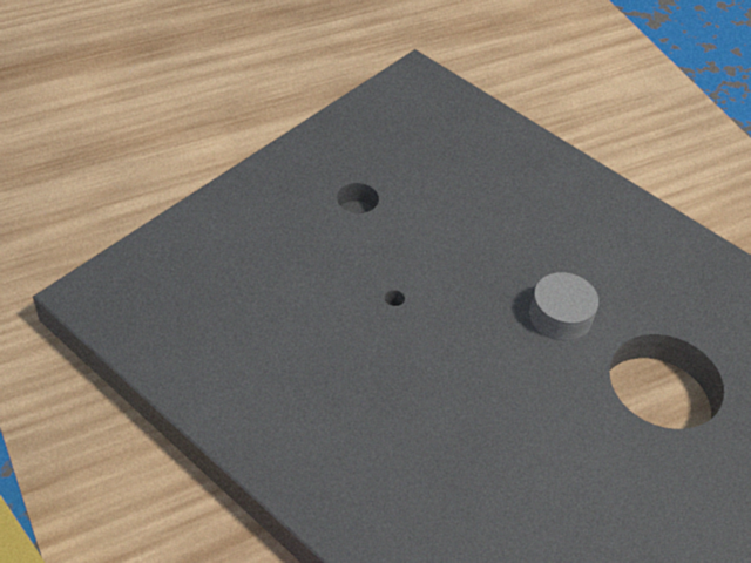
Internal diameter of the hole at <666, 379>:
1.3 inches
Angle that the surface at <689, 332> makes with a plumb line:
90°
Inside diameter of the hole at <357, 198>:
0.5 inches
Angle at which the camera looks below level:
50°
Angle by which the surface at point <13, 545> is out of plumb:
90°
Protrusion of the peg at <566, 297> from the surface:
0.4 inches
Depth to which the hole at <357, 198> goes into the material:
0.3 inches
